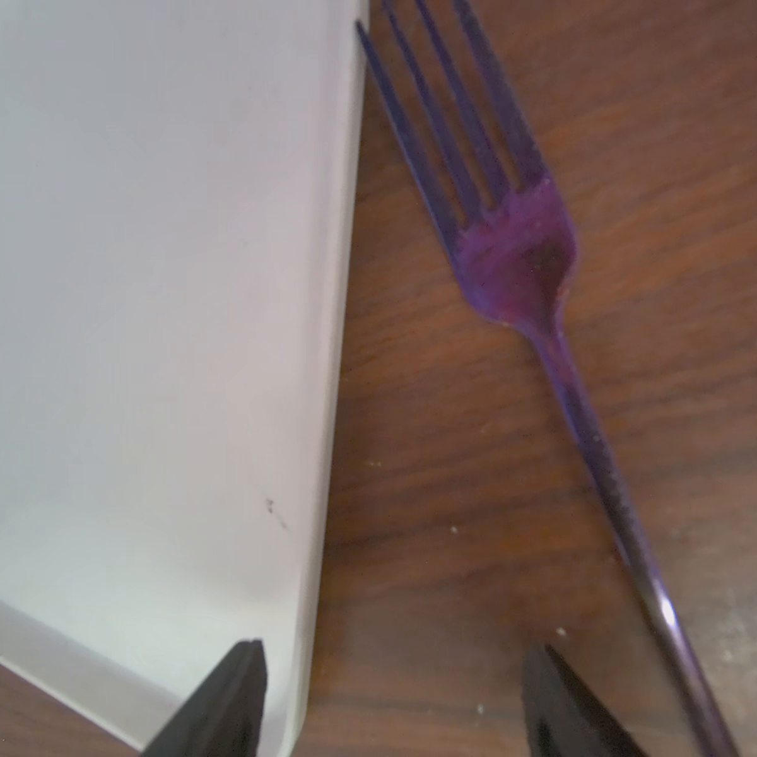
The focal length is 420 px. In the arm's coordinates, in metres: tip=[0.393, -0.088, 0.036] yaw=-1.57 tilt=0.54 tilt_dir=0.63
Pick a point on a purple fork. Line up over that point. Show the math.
Purple fork: at (516, 249)
Where the gripper would land: (402, 632)
Gap right in the picture: about 0.026 m
Gap up in the picture: about 0.082 m
Picture right, in the arm's axes = (cos(yaw), sin(yaw)) = (cos(-1.57), sin(-1.57)) = (0.001, -1.000)
Picture up, in the arm's axes = (-sin(yaw), cos(yaw)) = (1.000, 0.001)
Move = gap right * picture right + gap up * picture up = 0.026 * (0.001, -1.000) + 0.082 * (1.000, 0.001) = (0.082, -0.026) m
Goal = tip + move = (0.393, -0.088) + (0.082, -0.026) = (0.475, -0.114) m
Length of the move = sqrt(0.082^2 + (-0.026)^2) = 0.086 m
Lined up to begin with (within 0.02 m)? 0.086 >= 0.02, so no
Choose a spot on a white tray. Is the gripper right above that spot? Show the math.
White tray: at (45, 327)
Where the gripper would land: (402, 632)
Gap right in the picture: about -0.132 m
Gap up in the picture: about 0.076 m
Picture right, in the arm's axes = (cos(yaw), sin(yaw)) = (cos(-1.57), sin(-1.57)) = (0.001, -1.000)
Picture up, in the arm's axes = (-sin(yaw), cos(yaw)) = (1.000, 0.001)
Move = gap right * picture right + gap up * picture up = -0.132 * (0.001, -1.000) + 0.076 * (1.000, 0.001) = (0.076, 0.132) m
Goal = tip + move = (0.393, -0.088) + (0.076, 0.132) = (0.469, 0.044) m
Length of the move = sqrt(0.076^2 + 0.132^2) = 0.152 m
Lined up (within 0.02 m)? 0.152 >= 0.02, so no
